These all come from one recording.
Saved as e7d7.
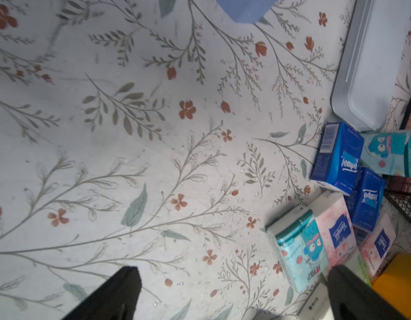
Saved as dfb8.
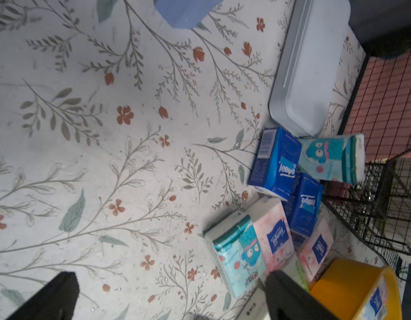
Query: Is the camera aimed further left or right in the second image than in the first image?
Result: Right
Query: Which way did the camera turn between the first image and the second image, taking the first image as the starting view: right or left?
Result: Right
